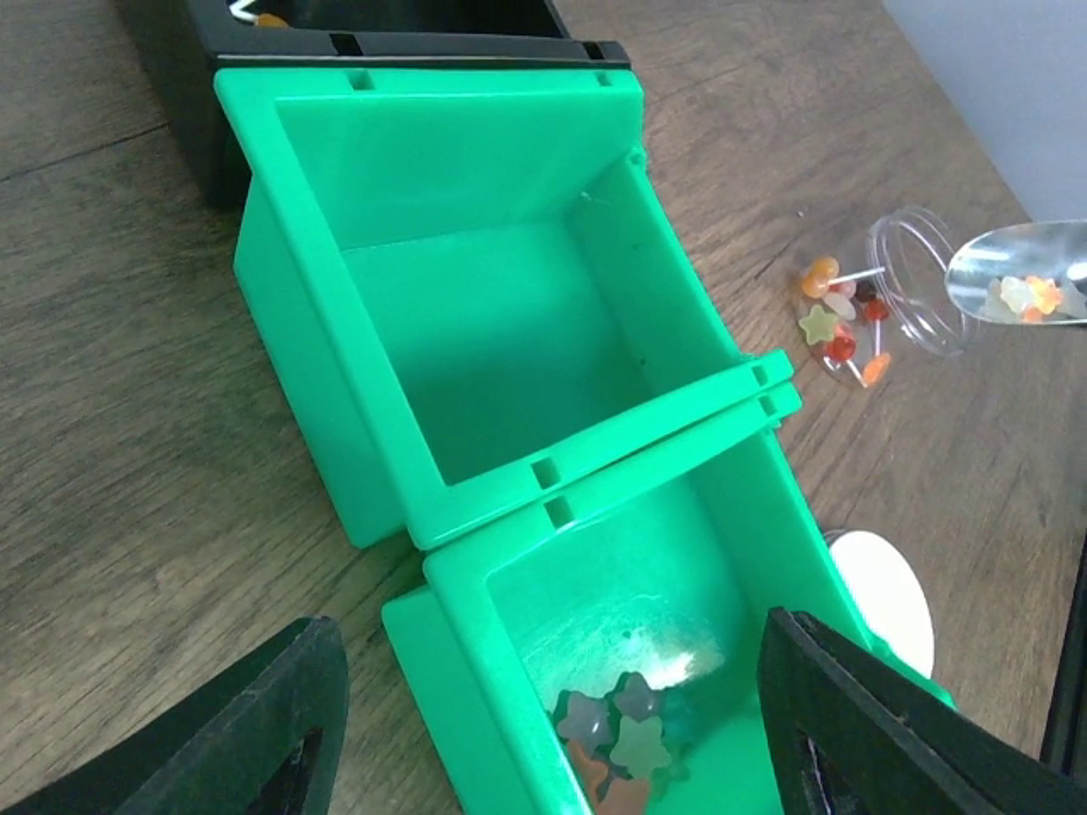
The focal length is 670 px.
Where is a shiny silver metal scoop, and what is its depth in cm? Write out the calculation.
Pixel: (1016, 275)
Opposite edges: (1015, 226), (1015, 323)
Apparent size = 323 − 226 = 97 px
True size ≈ 5.2 cm
Distance from the camera = focal length × true size / apparent size = 670 × 5.2 / 97 = 35.9 cm
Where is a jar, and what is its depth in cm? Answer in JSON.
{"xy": [877, 313], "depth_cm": 40.6}
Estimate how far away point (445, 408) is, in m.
0.240
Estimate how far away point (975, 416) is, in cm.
44.6
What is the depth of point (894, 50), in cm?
58.9
